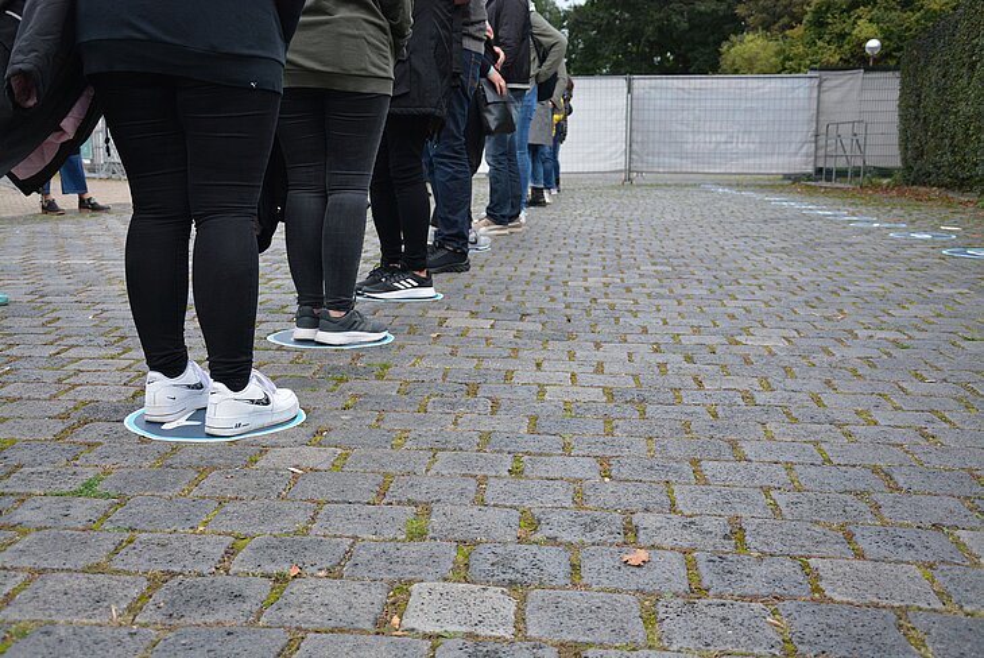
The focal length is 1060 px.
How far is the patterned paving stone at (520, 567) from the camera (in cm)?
234.6
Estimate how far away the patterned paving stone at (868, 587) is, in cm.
227.6
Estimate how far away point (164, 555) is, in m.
2.38
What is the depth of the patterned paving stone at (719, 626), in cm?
207.2
